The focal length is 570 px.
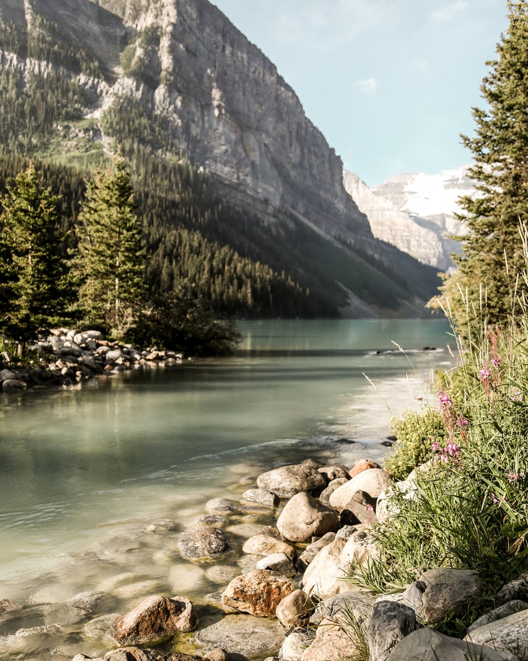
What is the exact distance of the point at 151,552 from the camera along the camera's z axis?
8.27 m

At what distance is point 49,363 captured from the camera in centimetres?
2986

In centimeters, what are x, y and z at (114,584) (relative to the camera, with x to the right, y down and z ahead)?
(-190, 323, 721)

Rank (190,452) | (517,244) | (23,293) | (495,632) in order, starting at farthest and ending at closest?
(23,293)
(517,244)
(190,452)
(495,632)

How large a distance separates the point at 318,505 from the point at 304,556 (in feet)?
5.29

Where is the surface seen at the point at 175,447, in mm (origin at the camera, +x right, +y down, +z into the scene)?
(-2410, 3177, 15375)

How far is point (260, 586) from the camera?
21.5 ft

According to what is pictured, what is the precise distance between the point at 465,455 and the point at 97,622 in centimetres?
434

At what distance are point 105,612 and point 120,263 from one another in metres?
40.9

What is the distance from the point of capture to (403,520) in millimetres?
5816

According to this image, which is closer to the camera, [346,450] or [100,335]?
[346,450]

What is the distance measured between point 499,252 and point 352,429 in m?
12.0

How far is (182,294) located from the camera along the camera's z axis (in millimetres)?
44781

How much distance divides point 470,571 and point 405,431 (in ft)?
19.4

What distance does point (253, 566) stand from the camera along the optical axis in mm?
7691

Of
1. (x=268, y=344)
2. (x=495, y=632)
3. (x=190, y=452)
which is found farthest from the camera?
(x=268, y=344)

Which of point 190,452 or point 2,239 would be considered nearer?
point 190,452

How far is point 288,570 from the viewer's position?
7344 mm

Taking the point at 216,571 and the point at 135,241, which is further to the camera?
the point at 135,241

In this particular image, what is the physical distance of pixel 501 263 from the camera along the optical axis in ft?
80.4

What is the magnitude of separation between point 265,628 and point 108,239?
4232 cm

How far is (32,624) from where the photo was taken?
619 centimetres

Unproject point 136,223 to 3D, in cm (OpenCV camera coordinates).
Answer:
(-1035, -870, 4603)
